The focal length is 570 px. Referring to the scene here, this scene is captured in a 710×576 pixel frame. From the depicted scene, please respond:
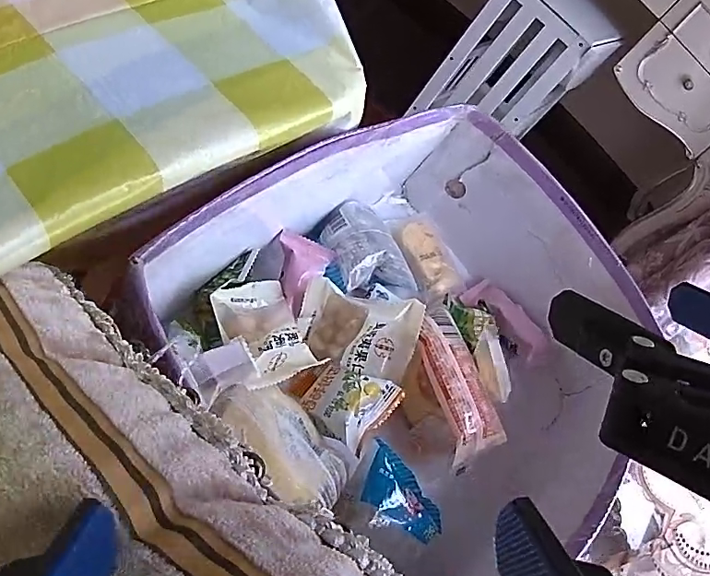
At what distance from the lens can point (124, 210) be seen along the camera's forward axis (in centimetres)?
22.6

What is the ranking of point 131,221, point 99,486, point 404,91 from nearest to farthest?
point 99,486 → point 131,221 → point 404,91

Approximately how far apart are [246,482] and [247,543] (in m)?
0.03

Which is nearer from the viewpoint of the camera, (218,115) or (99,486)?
(99,486)

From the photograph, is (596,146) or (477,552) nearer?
(477,552)

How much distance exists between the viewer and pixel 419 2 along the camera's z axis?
5.872 ft

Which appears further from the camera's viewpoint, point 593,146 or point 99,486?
point 593,146

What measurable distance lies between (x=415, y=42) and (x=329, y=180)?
58.62 inches

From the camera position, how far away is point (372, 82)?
142.9 centimetres

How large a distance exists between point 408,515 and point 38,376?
0.749 feet

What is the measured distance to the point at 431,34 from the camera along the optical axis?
1749 mm

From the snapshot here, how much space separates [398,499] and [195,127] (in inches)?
8.87

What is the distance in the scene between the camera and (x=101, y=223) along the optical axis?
0.23m

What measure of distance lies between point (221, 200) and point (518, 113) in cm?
108.3

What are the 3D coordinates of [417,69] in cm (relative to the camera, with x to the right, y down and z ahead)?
(18.8, -63.9, 156.9)

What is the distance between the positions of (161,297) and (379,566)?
0.698 feet

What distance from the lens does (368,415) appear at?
0.34 metres

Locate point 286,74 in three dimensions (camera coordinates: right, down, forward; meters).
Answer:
(-0.036, -0.119, 0.298)

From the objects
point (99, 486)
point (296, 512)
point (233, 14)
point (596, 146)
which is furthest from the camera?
point (596, 146)

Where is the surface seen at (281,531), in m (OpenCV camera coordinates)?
(-0.018, 0.060, 0.131)

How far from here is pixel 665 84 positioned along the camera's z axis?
109.2 centimetres

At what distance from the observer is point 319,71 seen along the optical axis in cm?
31.2

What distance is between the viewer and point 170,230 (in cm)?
24.3
